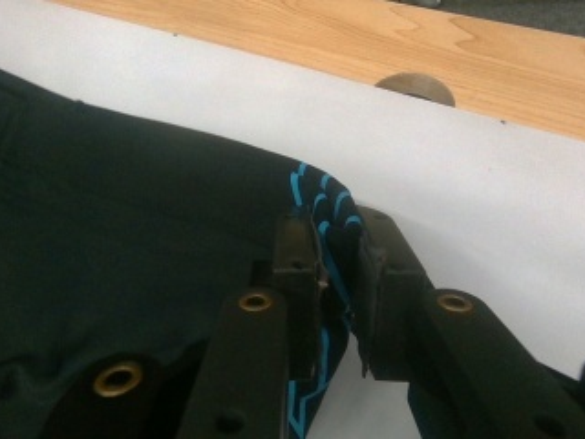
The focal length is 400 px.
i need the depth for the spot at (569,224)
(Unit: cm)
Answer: 16.3 centimeters, roughly.
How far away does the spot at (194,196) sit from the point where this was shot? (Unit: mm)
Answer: It's roughly 181 millimeters from the lens.
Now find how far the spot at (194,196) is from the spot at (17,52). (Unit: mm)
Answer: I'd say 183 millimeters.
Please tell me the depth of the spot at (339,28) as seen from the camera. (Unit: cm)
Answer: That's 25.9 centimeters.
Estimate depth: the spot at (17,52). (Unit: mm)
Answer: Close to 256 millimeters.
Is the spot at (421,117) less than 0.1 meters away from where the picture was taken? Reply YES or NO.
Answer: NO
